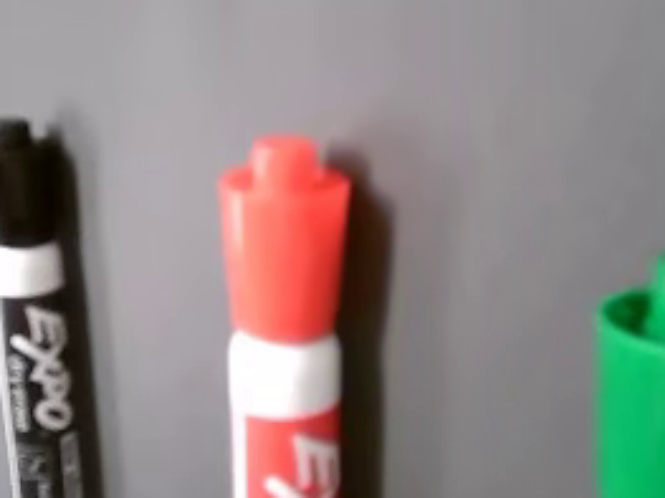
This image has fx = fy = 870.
1. What's the distance from my viewpoint to the spot at 337,36?
Options: 12.6 cm | 25.6 cm
12.6 cm
2. What's the distance from my viewpoint to the spot at 150,463?
Options: 42.2 cm | 29.4 cm | 60.5 cm | 20.5 cm
20.5 cm
3. What's the distance from my viewpoint to the spot at 585,112?
Options: 5.9 cm | 10.0 cm | 29.3 cm | 17.1 cm
10.0 cm
4. What's the distance from my viewpoint to the spot at 615,223?
Options: 10.0 cm | 21.7 cm | 47.0 cm
10.0 cm
5. What's the distance from my viewpoint to the spot at 180,357?
Options: 18.2 cm | 10.0 cm | 59.5 cm | 32.9 cm
18.2 cm
6. What's the distance from my viewpoint to the spot at 448,261?
Options: 17.0 cm | 8.5 cm | 12.0 cm
12.0 cm
7. Depth estimate for the spot at 651,155, please.
Options: 19.5 cm | 9.6 cm
9.6 cm
